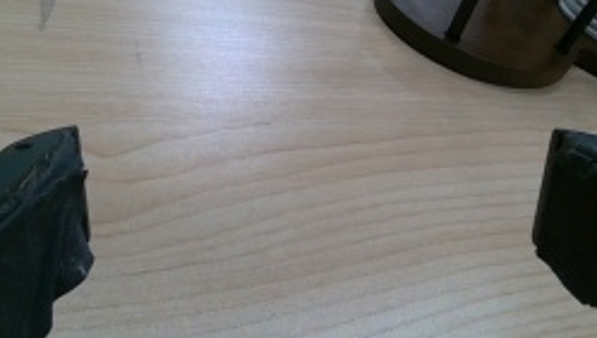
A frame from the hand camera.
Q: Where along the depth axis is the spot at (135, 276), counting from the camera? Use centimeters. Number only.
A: 13.0
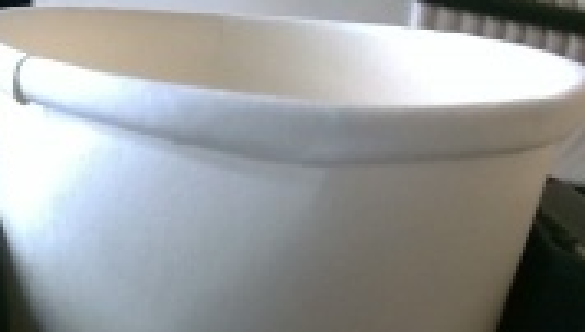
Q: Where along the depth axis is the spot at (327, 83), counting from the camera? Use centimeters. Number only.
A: 12.7
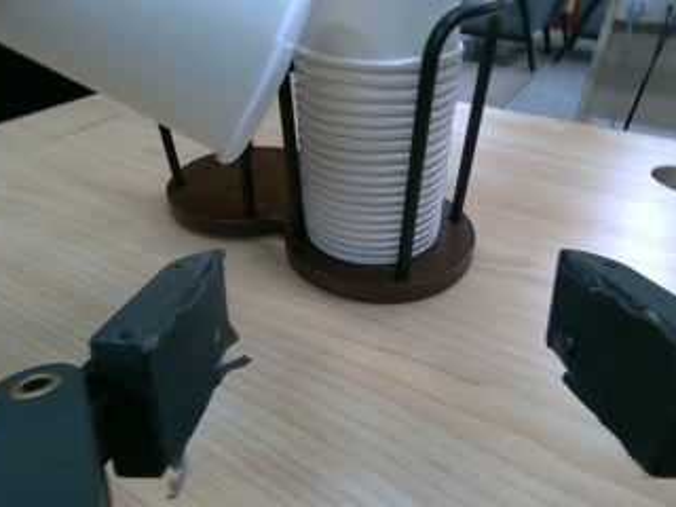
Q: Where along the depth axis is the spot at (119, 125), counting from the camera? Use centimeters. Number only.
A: 42.2
